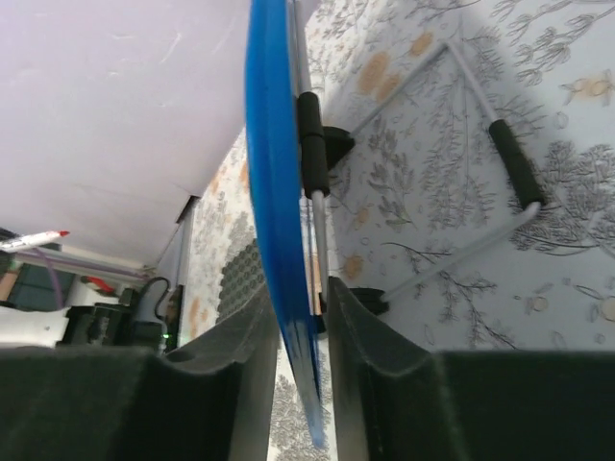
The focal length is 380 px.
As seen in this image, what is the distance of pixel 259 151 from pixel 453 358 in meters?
0.061

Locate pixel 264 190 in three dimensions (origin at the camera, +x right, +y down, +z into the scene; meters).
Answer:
(-0.009, -0.010, 0.082)

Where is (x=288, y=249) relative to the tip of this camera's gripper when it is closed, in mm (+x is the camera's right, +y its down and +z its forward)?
(-3, -16, -62)

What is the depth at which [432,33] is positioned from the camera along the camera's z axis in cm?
27.1

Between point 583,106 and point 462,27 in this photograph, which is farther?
point 462,27

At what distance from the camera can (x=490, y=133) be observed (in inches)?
7.77

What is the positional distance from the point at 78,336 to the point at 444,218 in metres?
0.530

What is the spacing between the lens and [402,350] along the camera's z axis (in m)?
0.078

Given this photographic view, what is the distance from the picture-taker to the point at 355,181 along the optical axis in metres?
0.298

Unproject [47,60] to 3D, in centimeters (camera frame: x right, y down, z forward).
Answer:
(-38.6, -25.9, 55.3)

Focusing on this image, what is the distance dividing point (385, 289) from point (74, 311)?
50.4 centimetres

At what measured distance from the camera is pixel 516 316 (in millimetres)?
161

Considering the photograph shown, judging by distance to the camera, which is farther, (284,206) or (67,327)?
(67,327)

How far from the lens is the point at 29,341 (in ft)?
1.761

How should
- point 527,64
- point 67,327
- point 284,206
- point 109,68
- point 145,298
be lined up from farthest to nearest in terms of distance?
1. point 145,298
2. point 109,68
3. point 67,327
4. point 527,64
5. point 284,206

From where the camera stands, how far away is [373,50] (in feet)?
1.104

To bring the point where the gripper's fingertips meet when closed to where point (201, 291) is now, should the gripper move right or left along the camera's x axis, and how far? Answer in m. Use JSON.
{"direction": "left", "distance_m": 0.155}

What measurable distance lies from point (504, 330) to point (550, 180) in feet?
0.230

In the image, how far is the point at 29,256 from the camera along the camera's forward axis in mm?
790

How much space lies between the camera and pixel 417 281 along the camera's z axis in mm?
212

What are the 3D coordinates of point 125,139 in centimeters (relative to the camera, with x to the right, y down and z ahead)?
(-32.4, -16.9, 66.6)

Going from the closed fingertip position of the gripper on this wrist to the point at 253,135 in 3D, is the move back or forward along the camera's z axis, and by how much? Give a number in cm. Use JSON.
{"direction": "back", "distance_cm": 6.7}

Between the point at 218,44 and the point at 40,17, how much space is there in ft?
0.780

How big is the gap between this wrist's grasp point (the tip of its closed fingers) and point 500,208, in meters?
0.106

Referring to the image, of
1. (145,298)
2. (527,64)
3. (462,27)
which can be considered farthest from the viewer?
(145,298)

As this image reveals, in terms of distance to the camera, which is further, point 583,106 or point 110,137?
point 110,137
